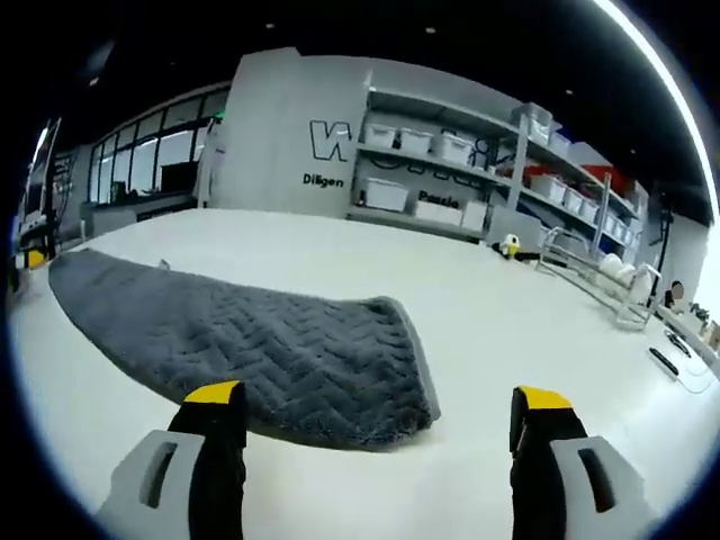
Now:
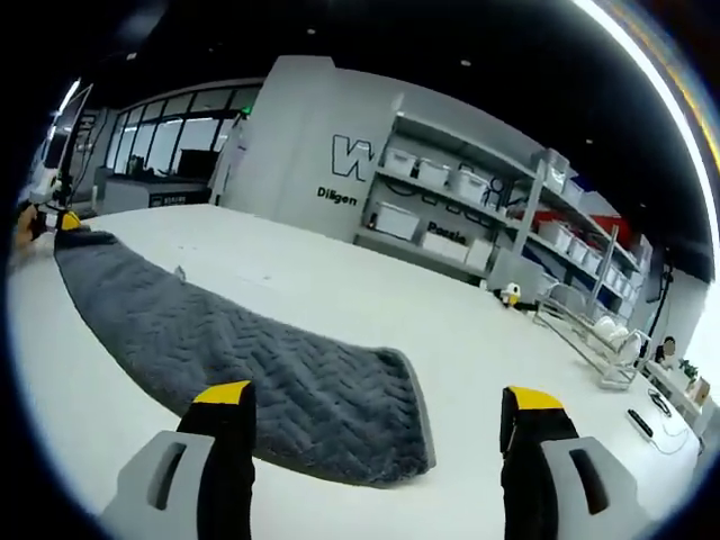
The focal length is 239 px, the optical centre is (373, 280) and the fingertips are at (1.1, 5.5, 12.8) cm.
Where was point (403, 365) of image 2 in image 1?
[394, 311]
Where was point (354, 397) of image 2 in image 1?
[341, 349]
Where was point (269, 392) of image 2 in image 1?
[245, 352]
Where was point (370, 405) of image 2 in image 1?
[358, 354]
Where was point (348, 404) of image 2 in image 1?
[333, 357]
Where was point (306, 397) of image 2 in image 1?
[284, 353]
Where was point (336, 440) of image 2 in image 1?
[318, 396]
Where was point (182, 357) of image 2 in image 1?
[161, 333]
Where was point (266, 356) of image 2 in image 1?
[243, 319]
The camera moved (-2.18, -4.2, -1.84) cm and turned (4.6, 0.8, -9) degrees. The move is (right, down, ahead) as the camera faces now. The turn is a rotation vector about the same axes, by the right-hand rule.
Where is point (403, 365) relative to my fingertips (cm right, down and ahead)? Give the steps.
In image 1: (394, 311)
Lens distortion: too large to triangulate
Estimated depth ≈ 24.6 cm
Right of the camera ≈ 3.2 cm
Down from the camera ≈ 9.2 cm
From the fingertips = (right, down, depth) − fingertips = (3.2, 9.2, 24.6) − (1.1, 5.5, 12.8) = (2.1, 3.7, 11.8) cm
Between the fingers? no
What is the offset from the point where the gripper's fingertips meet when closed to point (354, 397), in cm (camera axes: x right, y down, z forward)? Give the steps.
In image 1: (341, 349)
Lens distortion: too large to triangulate
Estimated depth ≈ 20.0 cm
Right of the camera ≈ -1.7 cm
Down from the camera ≈ 10.7 cm
From the fingertips = (right, down, depth) − fingertips = (-1.7, 10.7, 20.0) − (1.1, 5.5, 12.8) = (-2.8, 5.2, 7.2) cm
Between the fingers? no
